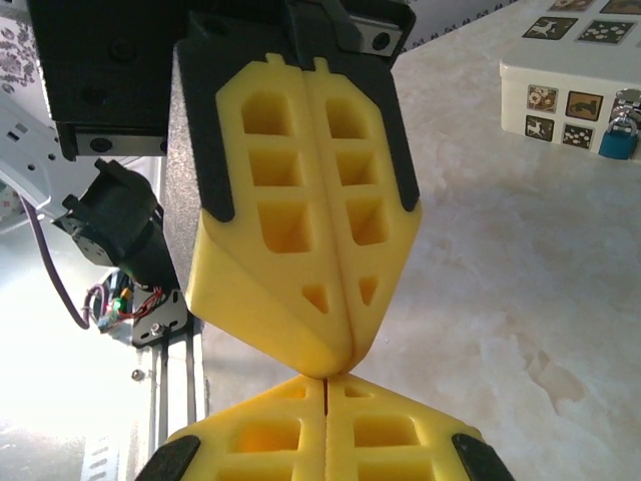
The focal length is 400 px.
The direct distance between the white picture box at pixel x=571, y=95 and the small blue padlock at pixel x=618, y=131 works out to 5.2 centimetres.
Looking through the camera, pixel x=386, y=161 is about 9.0 centimetres away.
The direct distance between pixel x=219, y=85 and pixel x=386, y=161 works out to 3.9 centimetres.
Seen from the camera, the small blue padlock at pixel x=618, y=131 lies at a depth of 35.3 centimetres.
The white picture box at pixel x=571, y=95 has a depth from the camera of 36.1 centimetres.
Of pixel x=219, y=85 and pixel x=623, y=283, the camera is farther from pixel x=623, y=283.
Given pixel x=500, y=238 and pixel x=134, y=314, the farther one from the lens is pixel x=134, y=314.
